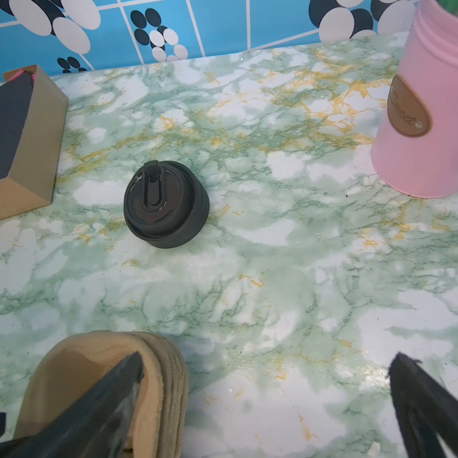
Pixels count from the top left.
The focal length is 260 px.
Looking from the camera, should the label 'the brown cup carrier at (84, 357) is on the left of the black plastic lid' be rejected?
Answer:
No.
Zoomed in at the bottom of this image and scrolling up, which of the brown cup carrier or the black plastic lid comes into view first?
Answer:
The brown cup carrier.
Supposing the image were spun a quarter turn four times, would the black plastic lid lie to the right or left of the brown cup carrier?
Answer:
Right.
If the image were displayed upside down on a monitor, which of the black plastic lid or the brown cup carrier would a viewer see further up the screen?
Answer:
The brown cup carrier.
